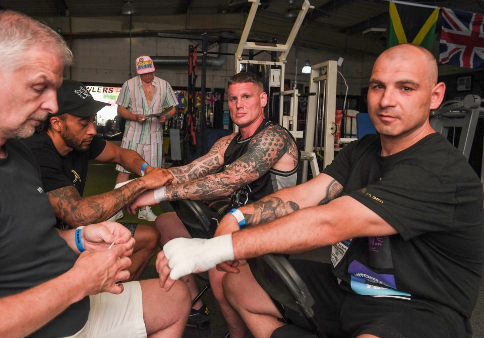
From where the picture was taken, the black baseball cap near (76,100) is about 259 cm away.
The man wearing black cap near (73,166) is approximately 42 cm in width.
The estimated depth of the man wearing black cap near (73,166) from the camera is 276 cm.
